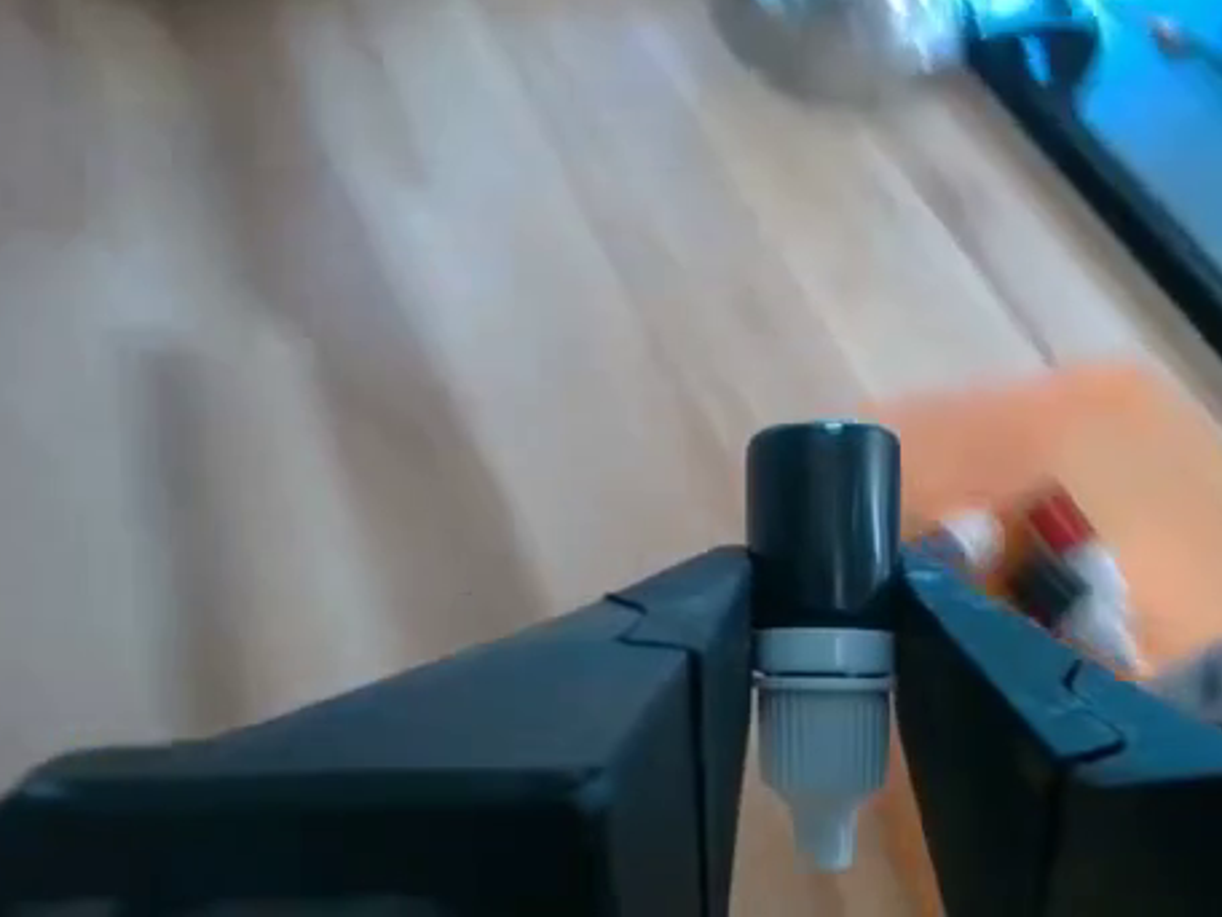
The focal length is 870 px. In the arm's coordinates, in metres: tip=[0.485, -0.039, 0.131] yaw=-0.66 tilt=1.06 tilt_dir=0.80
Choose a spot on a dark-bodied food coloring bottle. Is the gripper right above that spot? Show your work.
Dark-bodied food coloring bottle: at (826, 609)
Going straight down, the gripper lands at: (829, 588)
Error right in the image ≈ -0.003 m
Error up in the image ≈ -0.009 m
Image right, in the arm's axes = (cos(yaw), sin(yaw)) = (cos(-0.66), sin(-0.66)) = (0.790, -0.613)
Image up, in the arm's axes = (-sin(yaw), cos(yaw)) = (0.613, 0.790)
Move = error right * image right + error up * image up = -0.003 * (0.790, -0.613) + (-0.009) * (0.613, 0.790) = (-0.008, -0.005) m
Goal = tip + move = (0.485, -0.039) + (-0.008, -0.005) = (0.477, -0.044) m
Length of the move = sqrt((-0.008)^2 + (-0.005)^2) = 0.009 m
Lined up (within 0.02 m)? 0.009 < 0.02, so yes
